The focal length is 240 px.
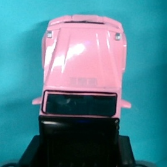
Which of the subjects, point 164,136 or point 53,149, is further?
point 164,136

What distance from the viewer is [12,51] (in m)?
0.165

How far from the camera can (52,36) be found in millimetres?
148

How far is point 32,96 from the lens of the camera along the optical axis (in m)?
0.183

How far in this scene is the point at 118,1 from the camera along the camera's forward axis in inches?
6.57

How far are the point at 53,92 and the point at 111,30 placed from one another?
5.2cm

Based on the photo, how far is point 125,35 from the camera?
0.585 ft

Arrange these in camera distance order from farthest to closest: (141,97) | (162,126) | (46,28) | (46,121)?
(162,126), (141,97), (46,28), (46,121)

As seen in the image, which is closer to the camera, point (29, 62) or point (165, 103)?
point (29, 62)

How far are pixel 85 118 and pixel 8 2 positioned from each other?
0.086 m

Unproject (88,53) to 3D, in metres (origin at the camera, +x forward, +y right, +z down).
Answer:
(0.147, 0.003, -0.018)

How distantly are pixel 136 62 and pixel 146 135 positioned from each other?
3.11 inches

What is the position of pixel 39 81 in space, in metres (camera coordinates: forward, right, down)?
(0.179, -0.032, -0.002)

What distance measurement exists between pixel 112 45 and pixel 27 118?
0.294 feet

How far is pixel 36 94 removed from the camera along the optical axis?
0.183 m

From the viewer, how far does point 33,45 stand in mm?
166

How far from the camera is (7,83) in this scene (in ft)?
0.571

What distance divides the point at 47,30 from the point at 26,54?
0.094 ft

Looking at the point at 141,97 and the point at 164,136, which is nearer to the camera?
the point at 141,97

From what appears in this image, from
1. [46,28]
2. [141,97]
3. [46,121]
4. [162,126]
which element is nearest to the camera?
[46,121]

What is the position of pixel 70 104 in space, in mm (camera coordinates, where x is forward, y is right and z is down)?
(143, -7, 12)

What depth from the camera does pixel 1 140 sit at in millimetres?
193

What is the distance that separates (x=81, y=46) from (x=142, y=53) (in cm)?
6.6
